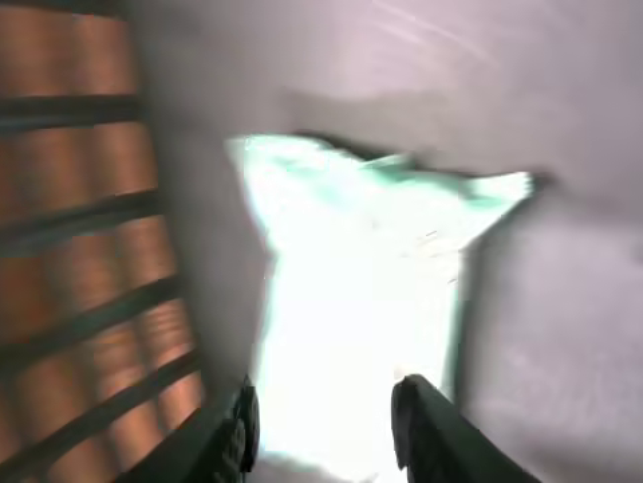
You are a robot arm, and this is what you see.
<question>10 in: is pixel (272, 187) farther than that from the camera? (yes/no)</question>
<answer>no</answer>
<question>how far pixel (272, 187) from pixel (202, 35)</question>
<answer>2.2 in</answer>
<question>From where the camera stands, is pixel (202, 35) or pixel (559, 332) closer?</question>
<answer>pixel (559, 332)</answer>
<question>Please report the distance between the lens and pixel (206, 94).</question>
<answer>6.2 in</answer>
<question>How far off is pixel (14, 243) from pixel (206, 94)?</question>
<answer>3.1 in</answer>
